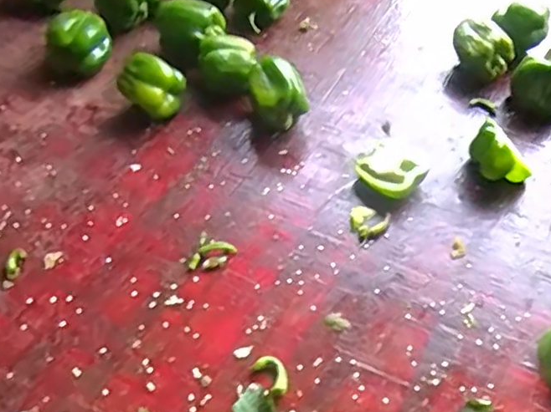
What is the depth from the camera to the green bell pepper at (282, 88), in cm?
69.2
